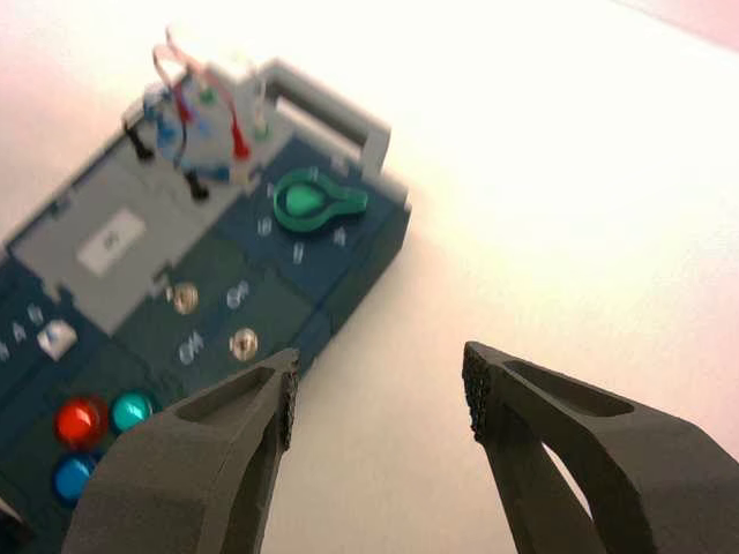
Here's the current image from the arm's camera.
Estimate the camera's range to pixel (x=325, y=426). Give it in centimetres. roughly 38.9 centimetres
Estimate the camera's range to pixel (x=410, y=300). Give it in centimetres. roughly 42.9 centimetres
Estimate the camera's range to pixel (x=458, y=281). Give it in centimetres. roughly 43.7 centimetres
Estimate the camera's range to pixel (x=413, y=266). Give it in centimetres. roughly 44.0 centimetres
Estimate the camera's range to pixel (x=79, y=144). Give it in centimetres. roughly 46.3 centimetres
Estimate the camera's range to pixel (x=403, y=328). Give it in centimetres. roughly 42.0 centimetres
